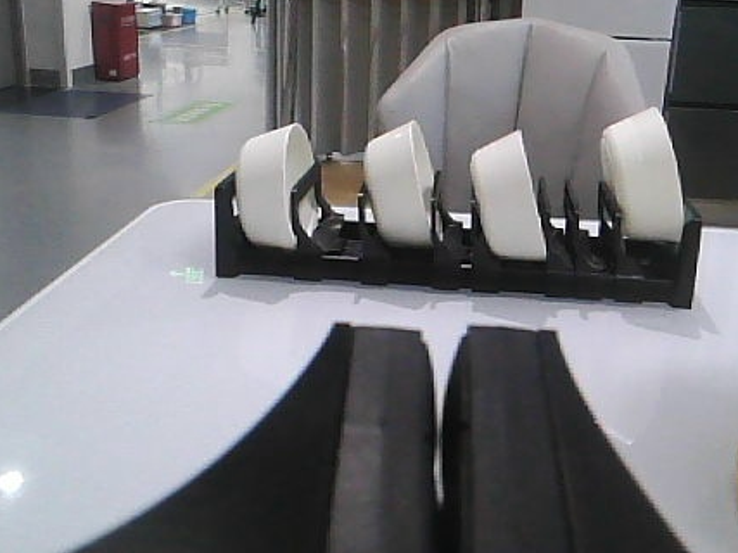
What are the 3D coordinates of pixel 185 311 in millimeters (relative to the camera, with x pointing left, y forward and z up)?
(140, 675, -26)

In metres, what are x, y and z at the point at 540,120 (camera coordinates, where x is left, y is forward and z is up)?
(-0.321, 1.555, 0.293)

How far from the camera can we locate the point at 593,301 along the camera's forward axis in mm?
705

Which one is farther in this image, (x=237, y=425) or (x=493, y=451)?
(x=237, y=425)

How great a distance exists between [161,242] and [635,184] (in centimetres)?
43.7

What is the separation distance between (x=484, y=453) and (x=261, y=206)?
0.640m

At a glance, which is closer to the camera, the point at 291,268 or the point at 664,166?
the point at 664,166

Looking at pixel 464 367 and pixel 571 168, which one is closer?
pixel 464 367

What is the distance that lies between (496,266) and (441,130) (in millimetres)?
914

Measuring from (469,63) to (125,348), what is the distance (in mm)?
1120

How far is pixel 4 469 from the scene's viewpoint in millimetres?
484

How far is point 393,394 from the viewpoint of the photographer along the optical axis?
0.332 feet

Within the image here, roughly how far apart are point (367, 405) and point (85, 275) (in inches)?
26.73

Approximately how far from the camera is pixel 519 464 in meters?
0.088

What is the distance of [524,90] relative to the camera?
1.580m

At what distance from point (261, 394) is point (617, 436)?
224mm

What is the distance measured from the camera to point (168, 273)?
2.442 feet

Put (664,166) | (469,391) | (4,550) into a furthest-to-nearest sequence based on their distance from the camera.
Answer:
(664,166) → (4,550) → (469,391)

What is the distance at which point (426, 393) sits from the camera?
10.3 cm

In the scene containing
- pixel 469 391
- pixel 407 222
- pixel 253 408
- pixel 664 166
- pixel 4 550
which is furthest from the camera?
pixel 407 222

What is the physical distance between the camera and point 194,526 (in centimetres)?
7.7

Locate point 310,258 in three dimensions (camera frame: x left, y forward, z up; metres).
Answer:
(0.050, 0.728, 0.016)

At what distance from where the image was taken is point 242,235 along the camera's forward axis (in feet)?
2.413
